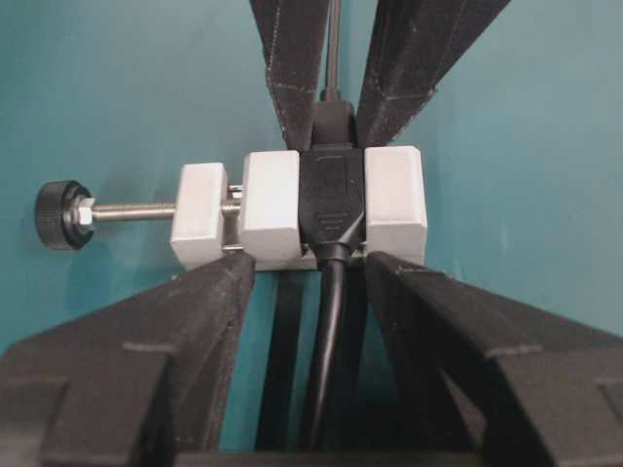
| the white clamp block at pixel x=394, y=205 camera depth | 14.8 cm |
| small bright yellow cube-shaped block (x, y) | No small bright yellow cube-shaped block in view |
